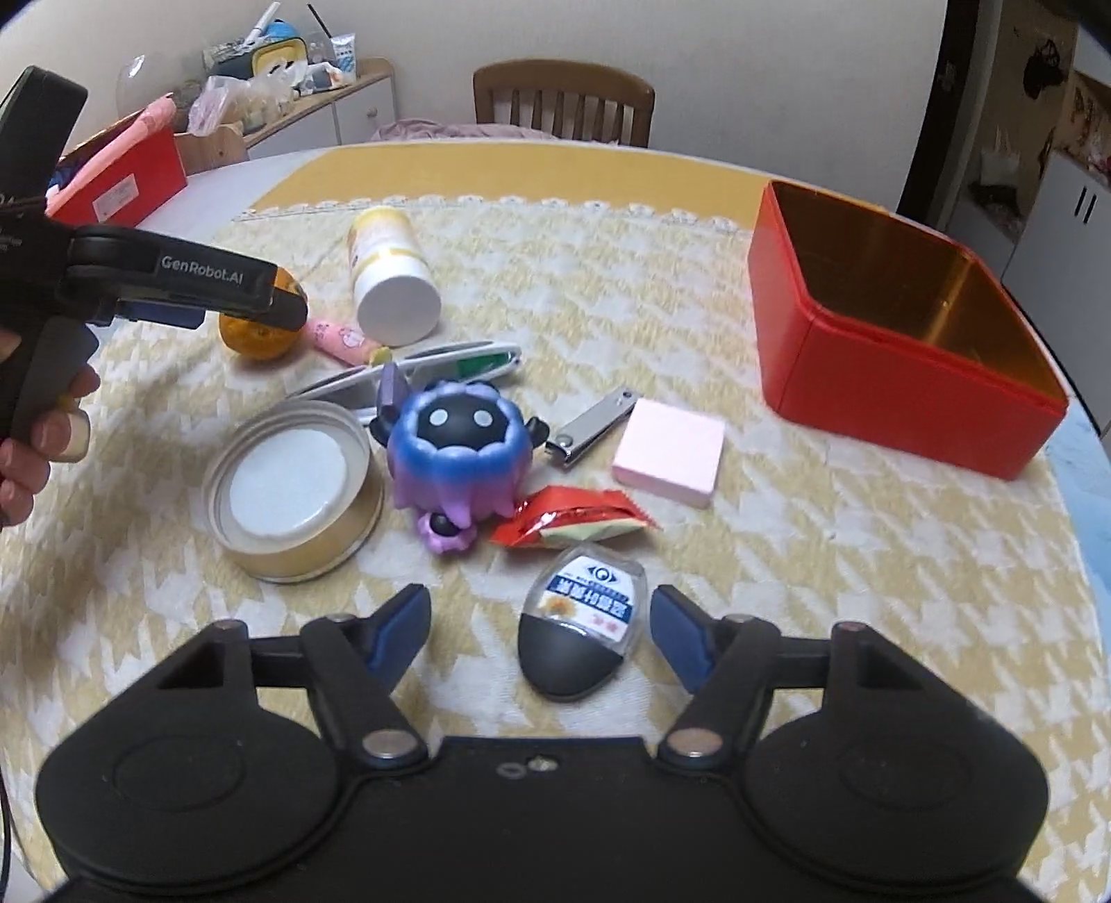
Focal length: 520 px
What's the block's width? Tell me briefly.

Approximately 0.042 m.

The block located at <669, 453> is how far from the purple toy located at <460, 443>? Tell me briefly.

About 0.089 m, straight-line.

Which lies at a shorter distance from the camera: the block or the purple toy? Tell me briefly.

Going with the purple toy.

